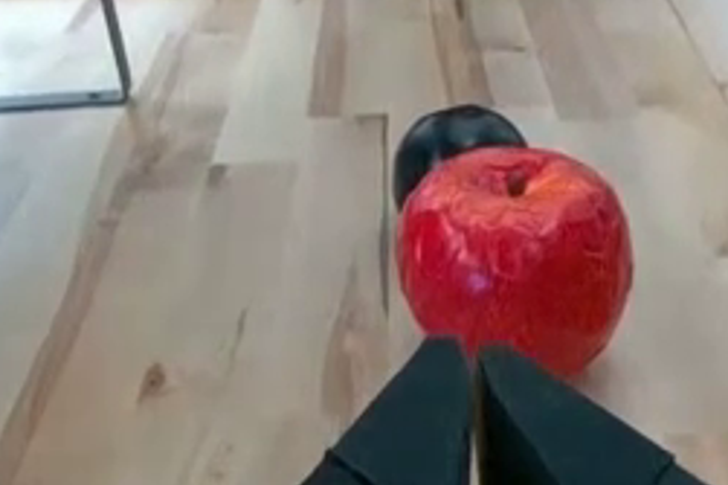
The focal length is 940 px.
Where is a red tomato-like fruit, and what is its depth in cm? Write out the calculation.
Pixel: (511, 219)
Opposite edges: (402, 224), (630, 283)
Size in pixels = √((630 − 402)² + (283 − 224)²) = 236 px
Physical size ≈ 7.7 cm
Depth = focal length × physical size ÷ size in pixels = 940 × 7.7 ÷ 236 = 30.7 cm
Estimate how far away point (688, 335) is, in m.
0.362
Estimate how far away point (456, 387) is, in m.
0.092
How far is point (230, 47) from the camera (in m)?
0.604
